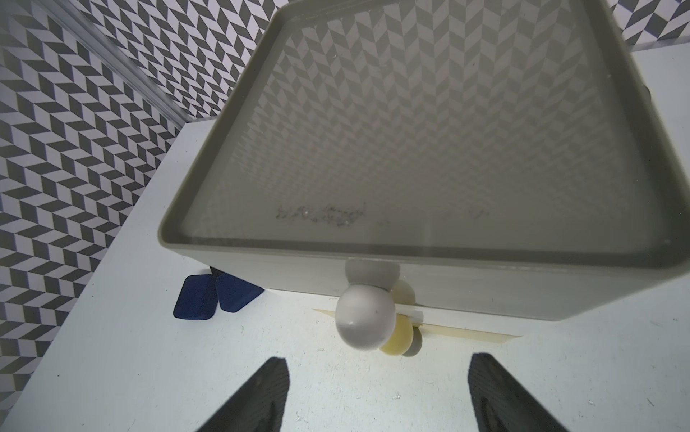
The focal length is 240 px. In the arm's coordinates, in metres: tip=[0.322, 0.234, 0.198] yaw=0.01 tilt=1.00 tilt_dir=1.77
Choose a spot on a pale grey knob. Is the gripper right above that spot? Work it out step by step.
Pale grey knob: at (366, 321)
Where the gripper would land: (415, 368)
Error right in the picture ≈ -0.004 m
Error up in the picture ≈ 0.016 m
Picture right, in the arm's axes = (cos(yaw), sin(yaw)) = (cos(0.01), sin(0.01)) = (1.000, 0.010)
Picture up, in the arm's axes = (-sin(yaw), cos(yaw)) = (-0.010, 1.000)
Move = error right · picture right + error up · picture up = -0.004 · (1.000, 0.010) + 0.016 · (-0.010, 1.000) = (-0.004, 0.016) m
Target = tip + move = (0.322, 0.234) + (-0.004, 0.016) = (0.318, 0.250) m
Length of the move = √((-0.004)² + 0.016²) = 0.016 m
Lined up (within 0.02 m)? 0.016 < 0.02, so yes
